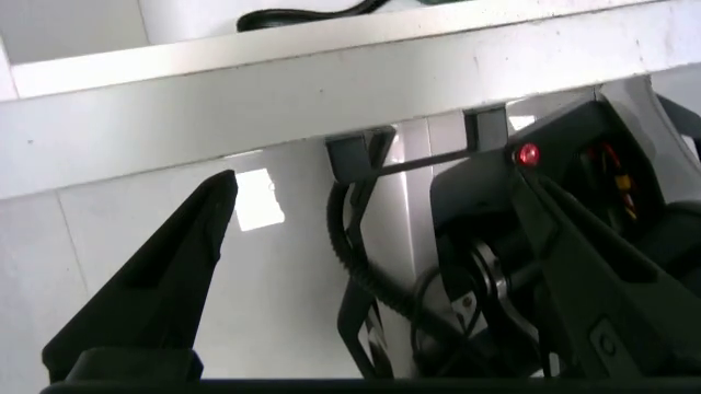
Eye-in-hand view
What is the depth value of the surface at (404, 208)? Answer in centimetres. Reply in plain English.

39.2 centimeters from the camera.

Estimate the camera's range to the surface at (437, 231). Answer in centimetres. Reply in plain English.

Estimated at 42.7 centimeters.

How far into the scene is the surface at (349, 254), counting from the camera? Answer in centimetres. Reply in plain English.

Around 42.4 centimeters.

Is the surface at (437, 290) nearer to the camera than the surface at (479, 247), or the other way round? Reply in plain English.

The surface at (437, 290) is the nearer one.

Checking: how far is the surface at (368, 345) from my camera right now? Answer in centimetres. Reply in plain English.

Estimated at 46.7 centimeters.

